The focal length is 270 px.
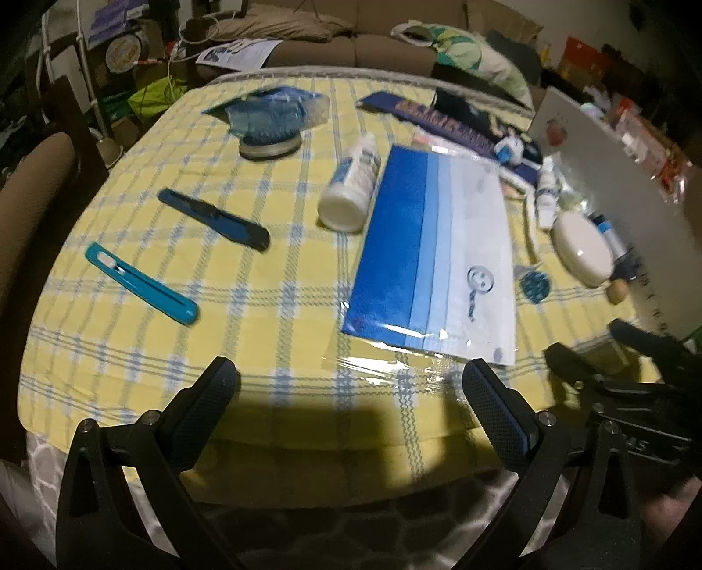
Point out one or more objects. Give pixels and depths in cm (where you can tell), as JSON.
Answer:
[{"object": "yellow checked tablecloth", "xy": [176, 342], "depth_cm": 12.3}, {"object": "white bottle", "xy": [349, 189], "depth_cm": 15.5}, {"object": "dark blue comb", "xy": [213, 218], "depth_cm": 16.7}, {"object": "teal clip", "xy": [141, 283], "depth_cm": 13.4}, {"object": "sofa", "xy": [351, 44]}, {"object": "brown chair", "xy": [31, 197]}]

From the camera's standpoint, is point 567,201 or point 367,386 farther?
point 567,201

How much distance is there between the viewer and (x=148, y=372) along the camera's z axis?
11.1 cm

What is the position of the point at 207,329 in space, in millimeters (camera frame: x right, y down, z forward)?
(-76, 25, 129)

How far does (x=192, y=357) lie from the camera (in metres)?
0.12

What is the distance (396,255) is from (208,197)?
14.7cm

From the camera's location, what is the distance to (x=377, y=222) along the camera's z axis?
166 mm

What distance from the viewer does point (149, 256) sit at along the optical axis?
15.0 centimetres

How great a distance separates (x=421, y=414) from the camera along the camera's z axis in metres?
0.12

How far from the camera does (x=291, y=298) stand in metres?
0.14

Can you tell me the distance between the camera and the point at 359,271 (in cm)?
14.9

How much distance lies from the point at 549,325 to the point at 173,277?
25.0 cm

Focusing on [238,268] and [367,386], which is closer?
[367,386]

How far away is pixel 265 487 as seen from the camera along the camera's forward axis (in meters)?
0.09

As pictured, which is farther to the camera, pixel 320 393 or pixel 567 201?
pixel 567 201

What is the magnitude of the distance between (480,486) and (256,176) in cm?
25.5

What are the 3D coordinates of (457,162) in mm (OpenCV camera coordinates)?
(91, -103, 200)

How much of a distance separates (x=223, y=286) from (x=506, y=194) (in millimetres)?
252
